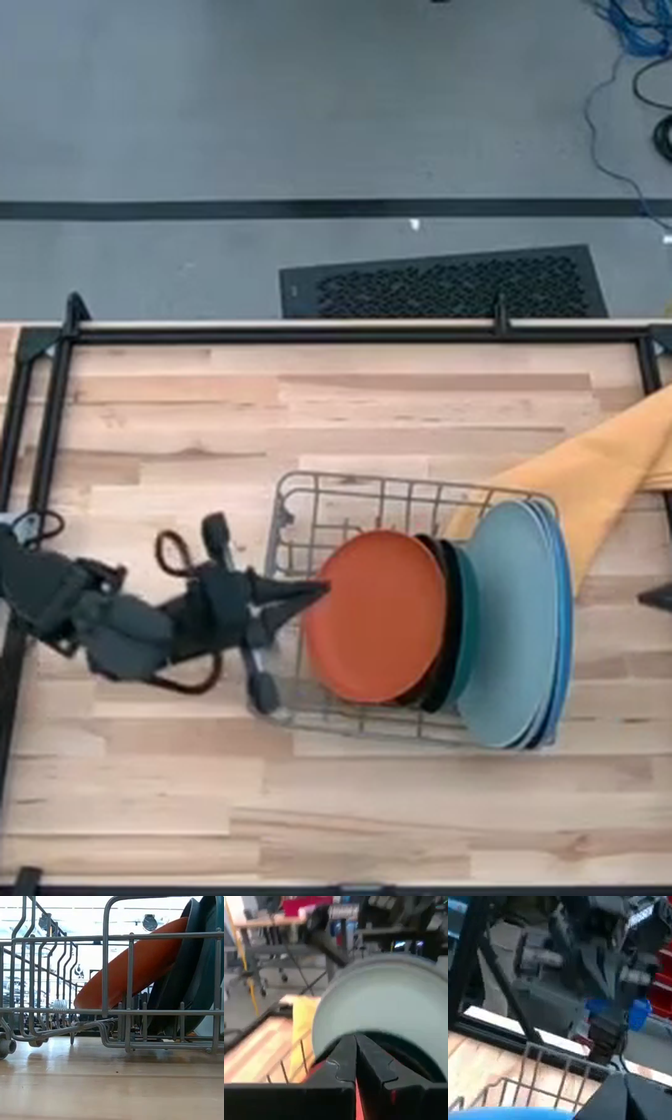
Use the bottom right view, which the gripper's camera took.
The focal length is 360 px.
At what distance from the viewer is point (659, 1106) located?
0.079m

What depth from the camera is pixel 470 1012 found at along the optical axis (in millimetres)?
944

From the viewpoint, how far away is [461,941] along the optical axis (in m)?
0.768

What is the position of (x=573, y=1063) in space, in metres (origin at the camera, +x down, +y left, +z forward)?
(0.132, -0.033, 0.843)

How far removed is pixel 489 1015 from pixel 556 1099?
366 mm

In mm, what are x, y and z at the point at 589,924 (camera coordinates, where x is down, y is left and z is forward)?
(-103, -37, 447)

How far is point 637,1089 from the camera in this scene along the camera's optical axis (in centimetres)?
9.0

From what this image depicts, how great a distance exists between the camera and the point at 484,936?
763mm

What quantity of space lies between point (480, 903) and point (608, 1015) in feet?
1.147

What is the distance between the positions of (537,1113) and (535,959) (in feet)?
0.894

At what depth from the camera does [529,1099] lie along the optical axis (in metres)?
0.683

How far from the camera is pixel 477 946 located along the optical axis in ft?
2.537

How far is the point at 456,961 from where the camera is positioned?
0.783 meters

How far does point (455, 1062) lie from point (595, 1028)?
307mm

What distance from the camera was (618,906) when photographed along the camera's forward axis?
434 mm

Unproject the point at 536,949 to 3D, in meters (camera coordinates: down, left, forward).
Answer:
(-0.068, 0.026, 0.426)

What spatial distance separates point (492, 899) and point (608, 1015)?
34.2cm
